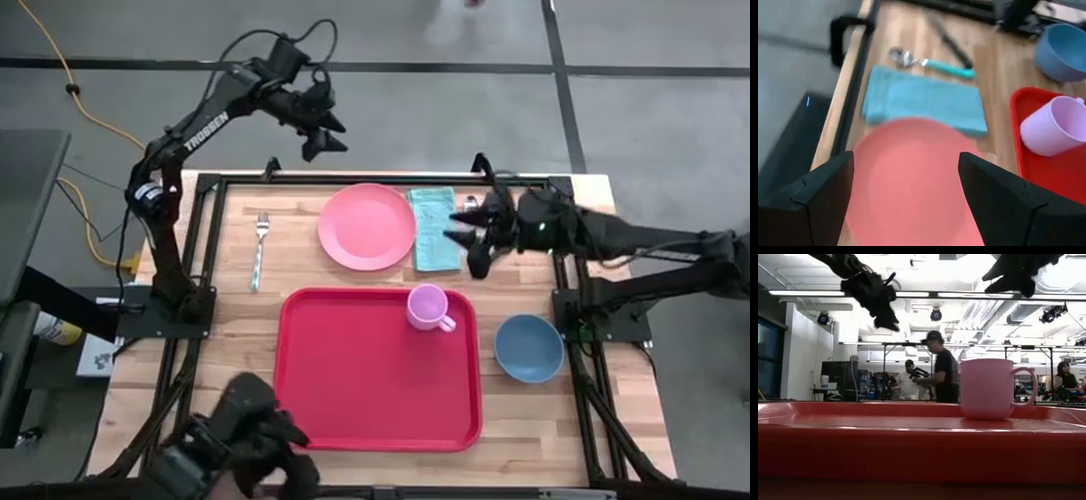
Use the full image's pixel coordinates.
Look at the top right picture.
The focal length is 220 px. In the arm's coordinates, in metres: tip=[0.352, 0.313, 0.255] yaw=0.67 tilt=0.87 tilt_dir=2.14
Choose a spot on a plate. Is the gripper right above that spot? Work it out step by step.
Plate: at (908, 178)
Where the gripper would land: (878, 220)
Error right in the picture ≈ 0.049 m
Error up in the picture ≈ 0.065 m
Picture right, in the arm's axes = (cos(yaw), sin(yaw)) = (cos(0.67), sin(0.67)) = (0.784, 0.621)
Picture up, in the arm's axes = (-sin(yaw), cos(yaw)) = (-0.621, 0.784)
Move = error right · picture right + error up · picture up = 0.049 · (0.784, 0.621) + 0.065 · (-0.621, 0.784) = (-0.002, 0.081) m
Goal = tip + move = (0.352, 0.313) + (-0.002, 0.081) = (0.350, 0.394) m
Distance to move = √((-0.002)² + 0.081²) = 0.081 m
Lined up (within 0.02 m)? 0.081 ≥ 0.02, so no
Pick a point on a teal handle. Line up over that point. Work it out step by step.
Teal handle: at (936, 63)
Where the gripper would land: (878, 220)
Error right in the picture ≈ 0.118 m
Error up in the picture ≈ 0.315 m
Picture right, in the arm's axes = (cos(yaw), sin(yaw)) = (cos(0.67), sin(0.67)) = (0.784, 0.621)
Picture up, in the arm's axes = (-sin(yaw), cos(yaw)) = (-0.621, 0.784)
Move = error right · picture right + error up · picture up = 0.118 · (0.784, 0.621) + 0.315 · (-0.621, 0.784) = (-0.103, 0.320) m
Goal = tip + move = (0.352, 0.313) + (-0.103, 0.320) = (0.249, 0.633) m
Distance to move = √((-0.103)² + 0.320²) = 0.336 m
Lined up before moving (within 0.02 m)? 0.336 ≥ 0.02, so no
